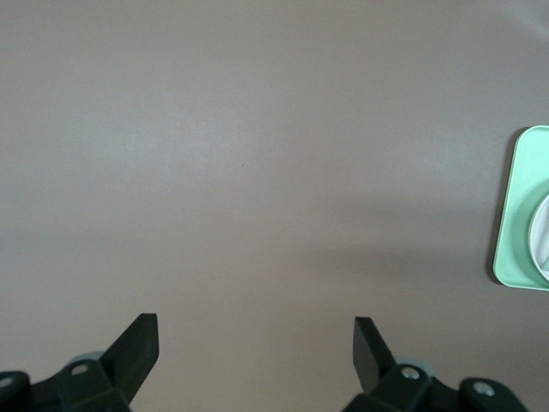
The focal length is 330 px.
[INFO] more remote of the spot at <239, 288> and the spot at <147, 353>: the spot at <239, 288>
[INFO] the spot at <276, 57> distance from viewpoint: 0.529 metres
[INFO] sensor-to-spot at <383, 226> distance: 0.554 metres
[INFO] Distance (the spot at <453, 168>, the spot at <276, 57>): 0.339 metres
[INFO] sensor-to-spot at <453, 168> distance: 0.542 metres
